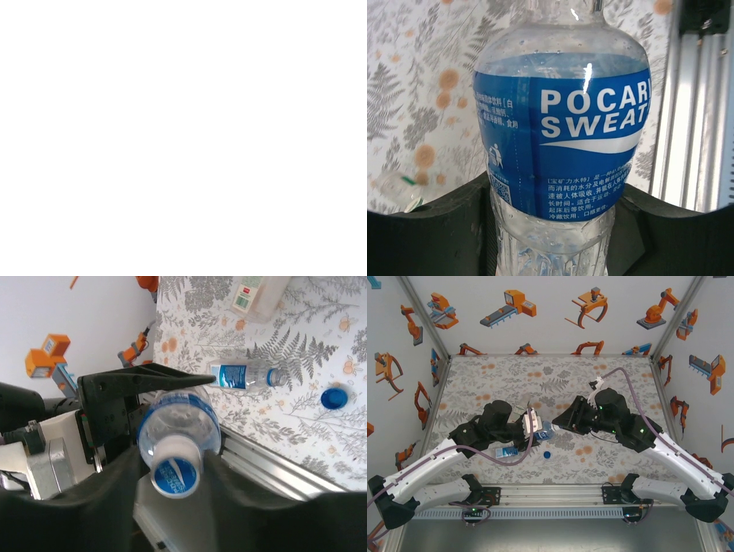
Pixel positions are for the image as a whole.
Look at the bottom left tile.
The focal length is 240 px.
Input: Which way must you shift to be aligned with the white-and-green label at <245, 292>: left or right? Return JSON.
Output: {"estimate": "right"}
Input: How far is it from the fingertips to the blue cap at <175, 476>, in millimeters? Return JSON.
Output: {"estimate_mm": 19}
Input: Which way should I jog the tool to line it up with the loose cap at <333, 397>, left or right? Return JSON.
Output: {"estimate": "right"}
